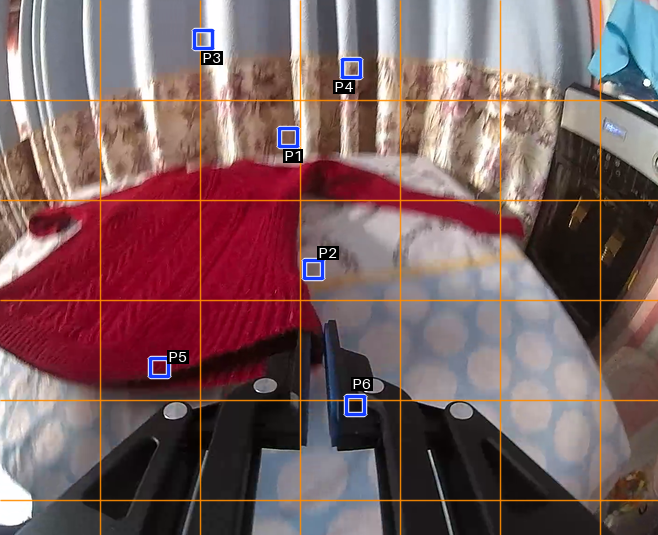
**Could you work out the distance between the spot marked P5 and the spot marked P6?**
Approx. 16.5 cm

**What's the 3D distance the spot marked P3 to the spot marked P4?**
Approx. 42.1 cm

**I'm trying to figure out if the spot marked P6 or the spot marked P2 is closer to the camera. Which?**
The spot marked P6

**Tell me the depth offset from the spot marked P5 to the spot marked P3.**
Approx. 37.5 cm

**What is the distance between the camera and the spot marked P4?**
Approx. 58.5 cm

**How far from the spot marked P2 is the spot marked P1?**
Approx. 64.3 cm

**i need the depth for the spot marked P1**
Approx. 81.0 cm

